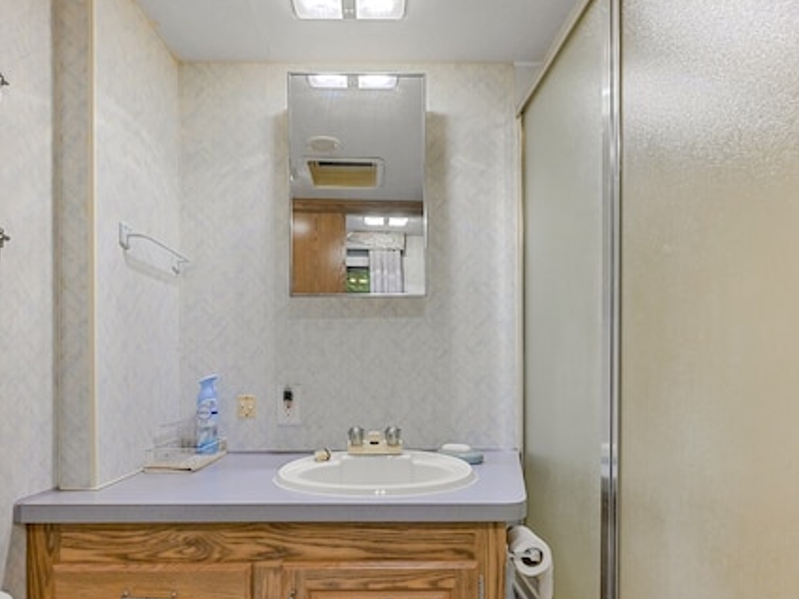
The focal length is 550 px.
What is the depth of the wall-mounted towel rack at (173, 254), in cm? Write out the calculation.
Endpoints: (118, 232), (190, 264)
True size ~ 21.1 cm
Apparent size = sqrt((190 - 118)**2 + (264 - 232)**2) = 79 px
Distance from the camera = focal length * true size / apparent size = 550 * 21.1 / 79 = 146.9 cm
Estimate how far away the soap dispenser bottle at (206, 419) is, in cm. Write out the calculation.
Endpoints: (207, 376), (207, 454)
True size ~ 25.3 cm
Apparent size = 454 - 376 = 78 px
Distance from the camera = focal length * true size / apparent size = 550 * 25.3 / 78 = 178.4 cm
